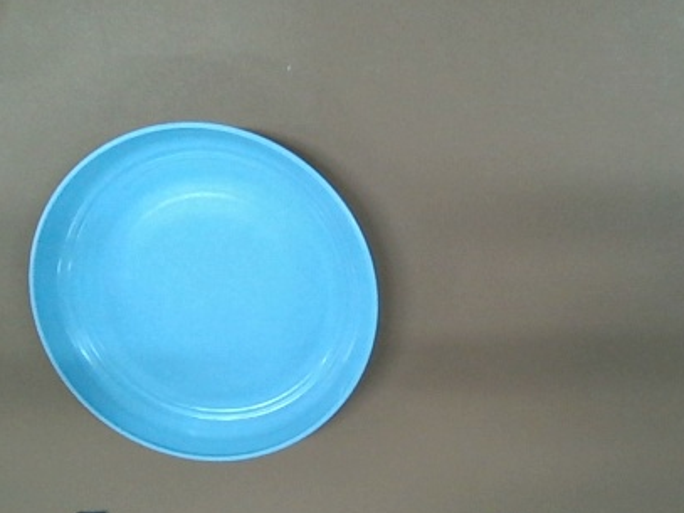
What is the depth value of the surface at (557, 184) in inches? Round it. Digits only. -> 14
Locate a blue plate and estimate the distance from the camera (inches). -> (204, 288), 15 inches
